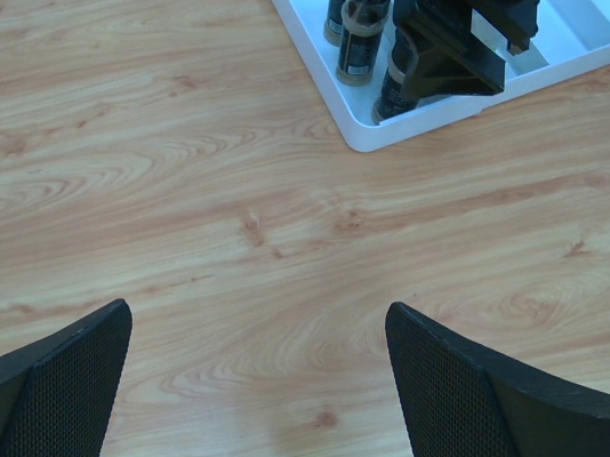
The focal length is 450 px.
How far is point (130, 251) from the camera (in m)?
0.40
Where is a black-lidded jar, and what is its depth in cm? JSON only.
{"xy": [366, 7], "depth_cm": 35.5}
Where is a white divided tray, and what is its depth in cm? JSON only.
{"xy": [577, 39], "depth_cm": 45.4}
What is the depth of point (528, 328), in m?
0.36
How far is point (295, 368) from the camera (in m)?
0.36
